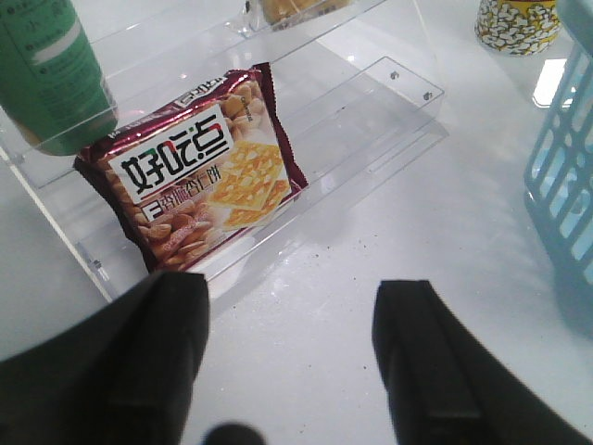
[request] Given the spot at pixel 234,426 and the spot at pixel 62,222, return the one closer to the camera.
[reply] the spot at pixel 234,426
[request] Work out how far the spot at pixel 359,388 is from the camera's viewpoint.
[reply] 311 mm
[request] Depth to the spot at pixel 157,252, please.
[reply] 320 mm
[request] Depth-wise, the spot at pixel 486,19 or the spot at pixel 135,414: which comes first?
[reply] the spot at pixel 135,414
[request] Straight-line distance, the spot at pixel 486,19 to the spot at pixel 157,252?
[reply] 434 mm
